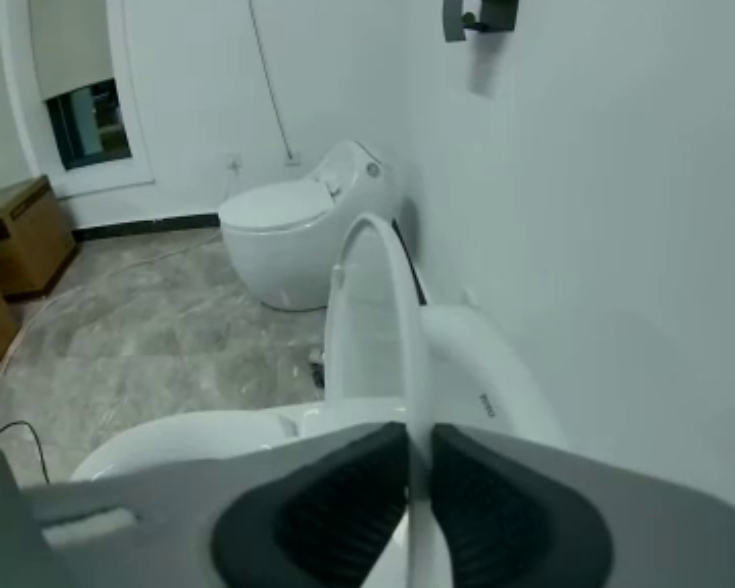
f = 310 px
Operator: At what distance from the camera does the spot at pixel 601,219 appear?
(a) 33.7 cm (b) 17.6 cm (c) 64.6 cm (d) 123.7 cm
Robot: (a)
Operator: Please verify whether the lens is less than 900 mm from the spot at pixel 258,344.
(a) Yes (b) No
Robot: (b)
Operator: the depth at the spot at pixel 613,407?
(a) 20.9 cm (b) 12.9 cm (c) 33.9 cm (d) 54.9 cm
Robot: (c)
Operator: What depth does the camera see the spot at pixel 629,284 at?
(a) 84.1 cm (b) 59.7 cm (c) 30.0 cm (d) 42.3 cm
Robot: (c)
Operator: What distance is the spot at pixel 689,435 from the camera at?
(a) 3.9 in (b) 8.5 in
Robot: (b)
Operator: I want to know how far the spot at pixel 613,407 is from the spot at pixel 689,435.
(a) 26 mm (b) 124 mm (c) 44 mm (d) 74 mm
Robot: (b)
